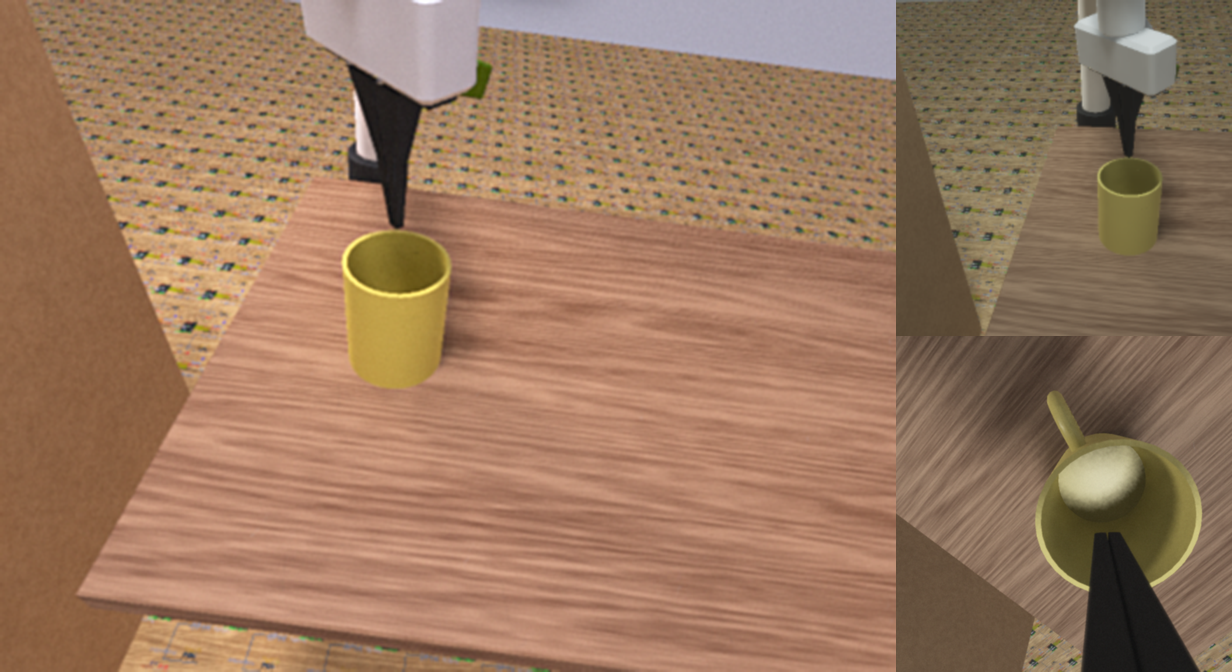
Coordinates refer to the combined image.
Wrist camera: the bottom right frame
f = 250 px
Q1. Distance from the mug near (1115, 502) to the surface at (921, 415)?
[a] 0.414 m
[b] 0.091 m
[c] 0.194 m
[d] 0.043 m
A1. [c]

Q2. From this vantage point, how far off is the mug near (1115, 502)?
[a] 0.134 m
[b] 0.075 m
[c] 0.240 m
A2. [c]

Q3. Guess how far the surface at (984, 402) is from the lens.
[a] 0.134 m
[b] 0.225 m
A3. [b]

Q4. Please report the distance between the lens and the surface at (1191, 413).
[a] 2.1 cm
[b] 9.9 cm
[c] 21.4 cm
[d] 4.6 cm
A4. [c]

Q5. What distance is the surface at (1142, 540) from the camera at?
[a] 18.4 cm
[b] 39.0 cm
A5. [a]

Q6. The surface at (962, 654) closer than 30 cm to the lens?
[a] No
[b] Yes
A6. [a]

